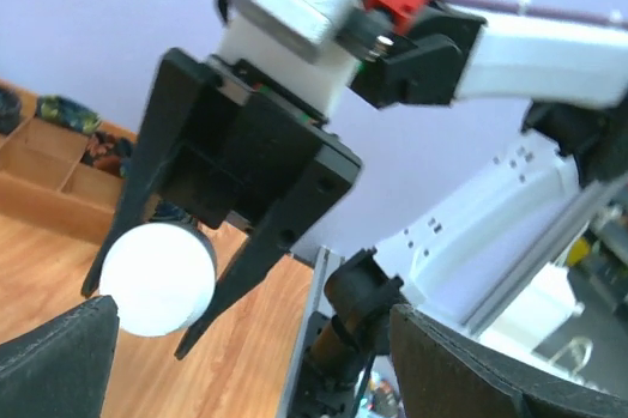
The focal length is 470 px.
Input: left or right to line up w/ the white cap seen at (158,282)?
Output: left
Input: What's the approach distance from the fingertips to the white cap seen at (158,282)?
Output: 25 mm
